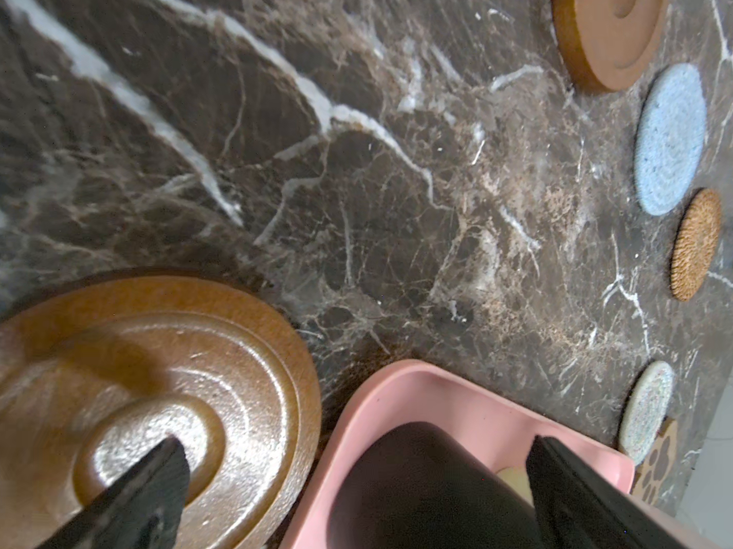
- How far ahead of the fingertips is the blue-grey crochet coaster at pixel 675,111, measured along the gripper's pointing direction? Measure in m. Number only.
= 0.213
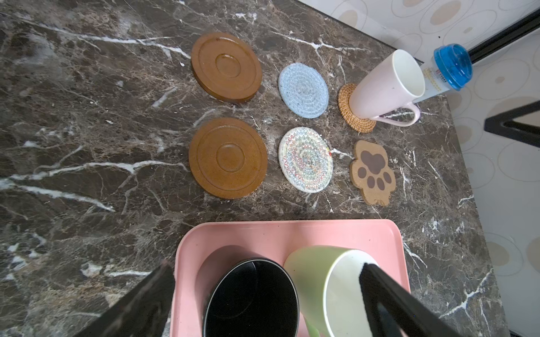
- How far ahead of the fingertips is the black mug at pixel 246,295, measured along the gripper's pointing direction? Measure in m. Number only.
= 0.078
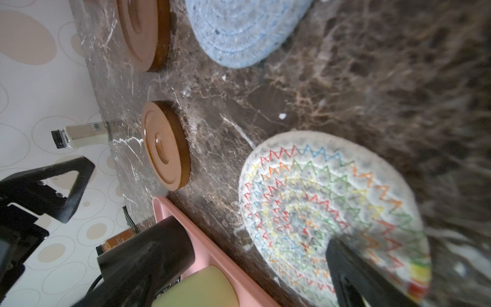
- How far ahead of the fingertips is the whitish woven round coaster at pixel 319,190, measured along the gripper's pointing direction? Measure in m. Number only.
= 0.010
